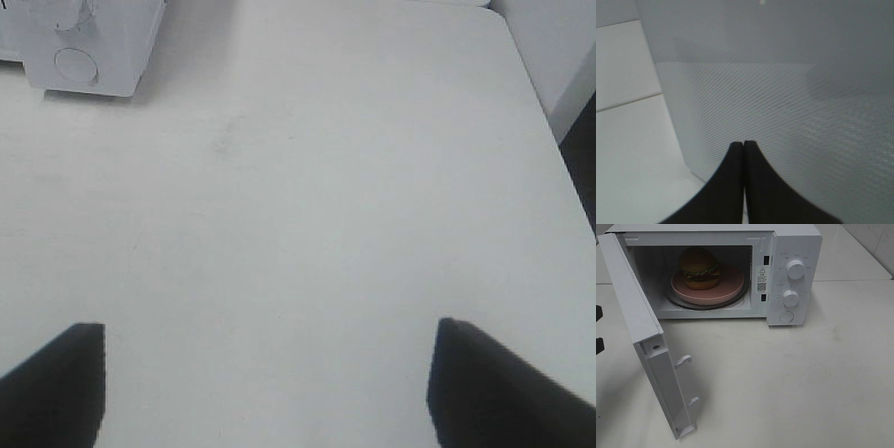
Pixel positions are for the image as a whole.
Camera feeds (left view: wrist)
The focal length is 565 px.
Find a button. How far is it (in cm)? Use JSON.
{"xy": [77, 66], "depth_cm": 49.0}
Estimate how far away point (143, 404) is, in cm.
35.7
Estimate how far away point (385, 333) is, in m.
0.40
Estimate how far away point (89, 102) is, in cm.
52.9
